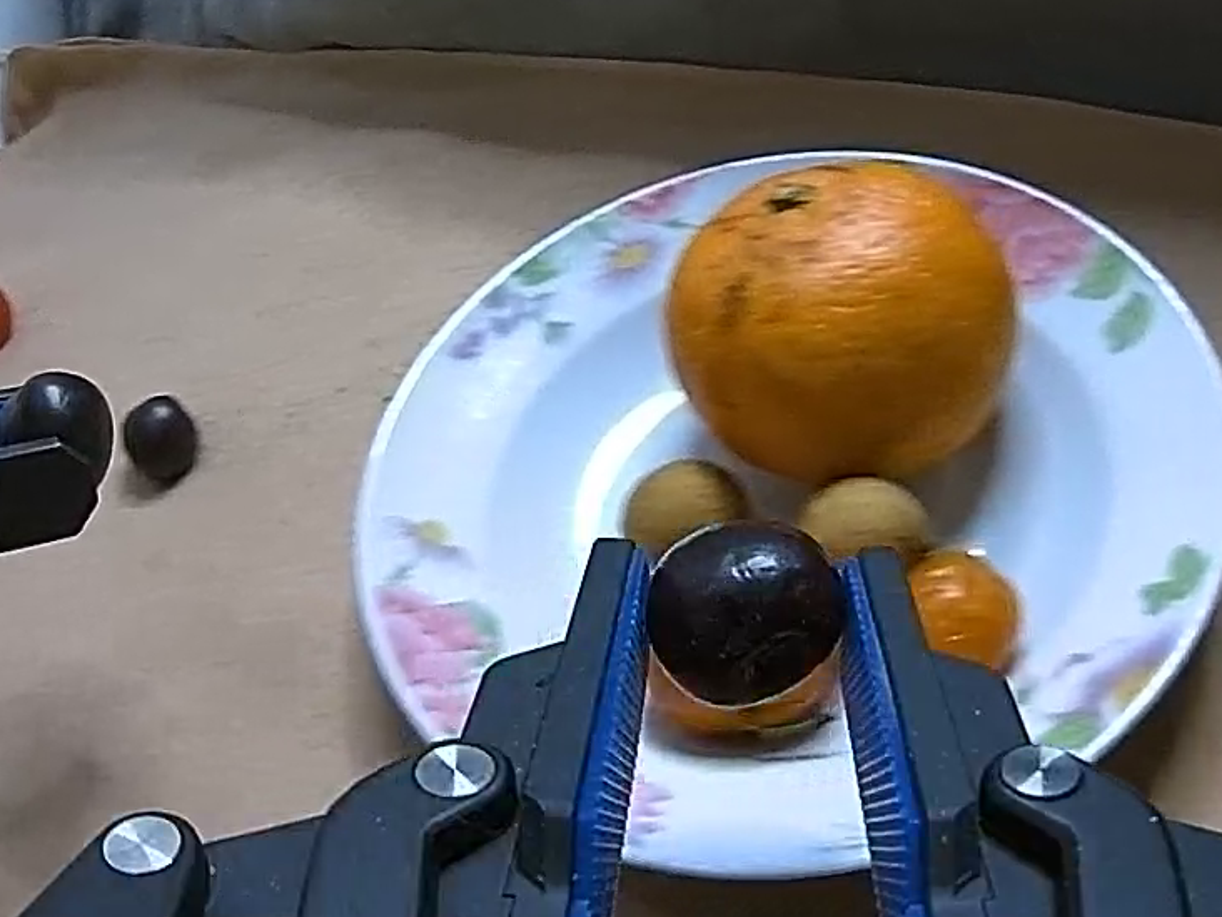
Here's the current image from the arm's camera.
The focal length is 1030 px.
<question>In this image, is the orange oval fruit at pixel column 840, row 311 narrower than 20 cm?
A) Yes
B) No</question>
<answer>A</answer>
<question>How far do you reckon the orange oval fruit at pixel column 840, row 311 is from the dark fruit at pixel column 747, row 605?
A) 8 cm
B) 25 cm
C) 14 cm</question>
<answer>A</answer>
